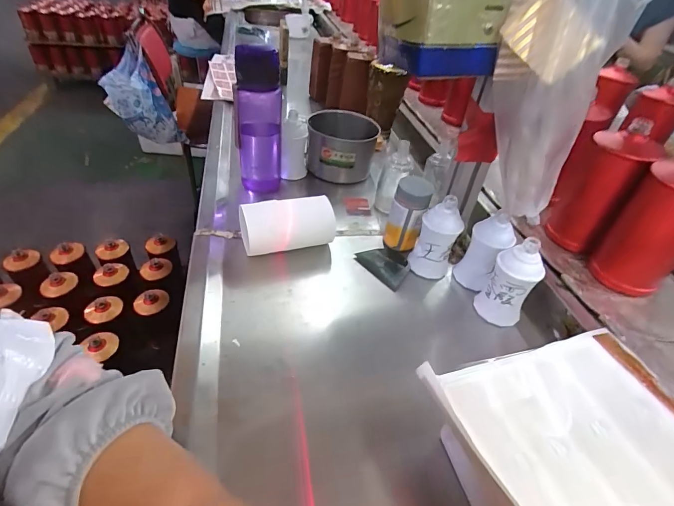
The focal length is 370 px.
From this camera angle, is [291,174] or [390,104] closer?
[291,174]

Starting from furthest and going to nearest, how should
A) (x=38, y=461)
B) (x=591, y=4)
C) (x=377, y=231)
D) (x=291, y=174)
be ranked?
(x=291, y=174) > (x=377, y=231) > (x=591, y=4) > (x=38, y=461)

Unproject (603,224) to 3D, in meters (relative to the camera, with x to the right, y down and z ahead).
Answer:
(0.379, -0.041, 0.530)

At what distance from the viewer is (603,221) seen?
0.53 metres

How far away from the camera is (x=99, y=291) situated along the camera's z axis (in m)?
1.01

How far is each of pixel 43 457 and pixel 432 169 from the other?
23.89 inches

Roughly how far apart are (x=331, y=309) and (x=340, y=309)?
0.01 m

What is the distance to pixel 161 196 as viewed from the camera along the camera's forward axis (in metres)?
1.41

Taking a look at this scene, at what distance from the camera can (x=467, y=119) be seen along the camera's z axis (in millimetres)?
517

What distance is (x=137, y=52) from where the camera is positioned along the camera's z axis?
1111 millimetres

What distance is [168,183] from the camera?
155.3cm

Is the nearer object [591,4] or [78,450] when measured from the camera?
[78,450]

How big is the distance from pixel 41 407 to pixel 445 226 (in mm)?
453

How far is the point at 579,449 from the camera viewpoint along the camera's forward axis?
1.041 ft

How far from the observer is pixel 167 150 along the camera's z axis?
79.68 inches

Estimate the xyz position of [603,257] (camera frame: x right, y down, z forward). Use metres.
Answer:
(0.379, 0.006, 0.530)

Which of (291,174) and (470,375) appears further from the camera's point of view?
(291,174)

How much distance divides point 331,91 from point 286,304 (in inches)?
28.13

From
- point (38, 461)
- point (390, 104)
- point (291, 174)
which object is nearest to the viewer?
point (38, 461)

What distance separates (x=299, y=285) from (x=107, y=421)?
316 mm

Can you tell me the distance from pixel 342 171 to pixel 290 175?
0.333 ft

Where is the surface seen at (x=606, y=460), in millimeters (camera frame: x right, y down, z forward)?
(227, 175, 314)

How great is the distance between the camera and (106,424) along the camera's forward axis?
0.25 m
